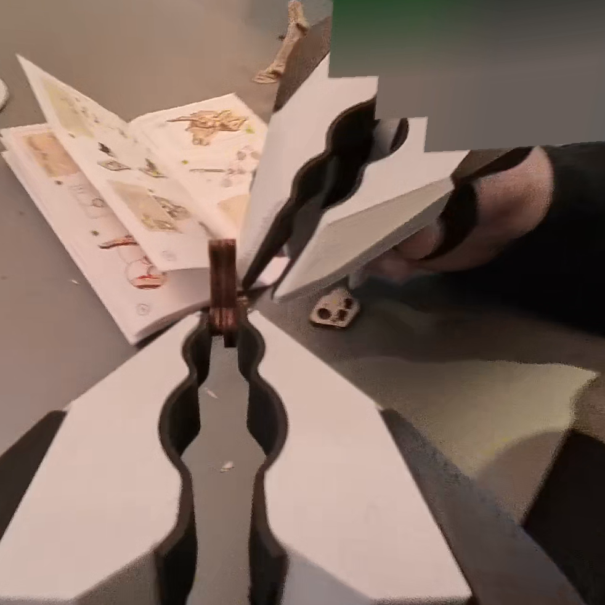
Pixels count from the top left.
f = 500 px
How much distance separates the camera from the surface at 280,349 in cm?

Roughly 11.4 centimetres.

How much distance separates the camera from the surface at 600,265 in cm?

Roughly 27.7 centimetres.

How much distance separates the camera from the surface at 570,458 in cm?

Roughly 26.6 centimetres.

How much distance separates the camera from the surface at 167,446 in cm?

Roughly 8.1 centimetres.

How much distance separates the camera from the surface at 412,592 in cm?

Roughly 6.2 centimetres.

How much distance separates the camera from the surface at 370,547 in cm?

Roughly 6.8 centimetres.

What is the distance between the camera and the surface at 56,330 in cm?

Roughly 23.5 centimetres.

